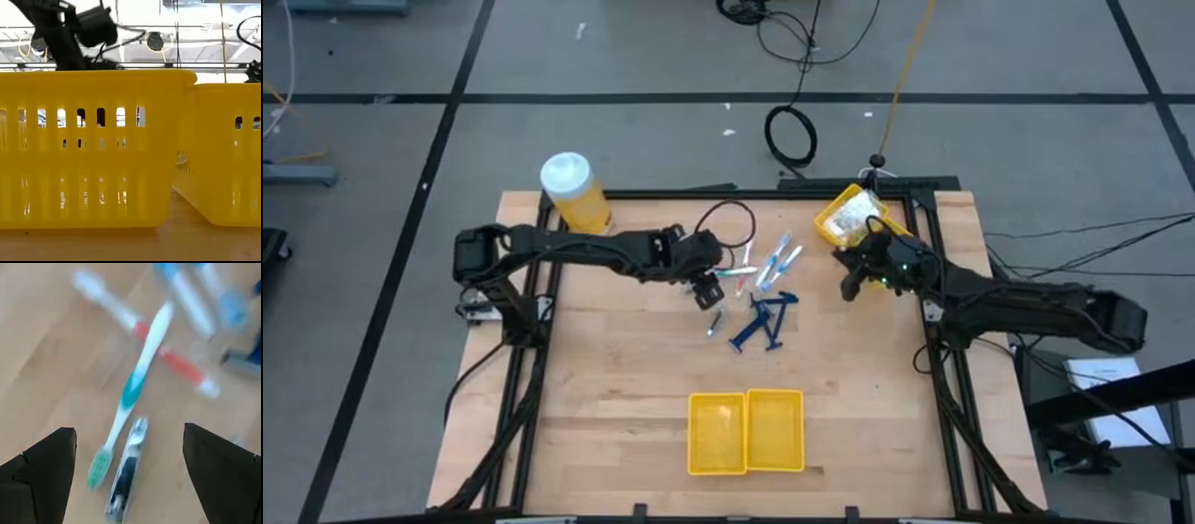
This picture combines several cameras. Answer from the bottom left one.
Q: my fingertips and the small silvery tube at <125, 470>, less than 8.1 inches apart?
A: Yes
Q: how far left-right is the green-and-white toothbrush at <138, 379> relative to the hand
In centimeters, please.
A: Right by 1.5 centimeters
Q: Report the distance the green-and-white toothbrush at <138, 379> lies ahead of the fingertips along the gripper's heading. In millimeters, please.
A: About 88 millimeters
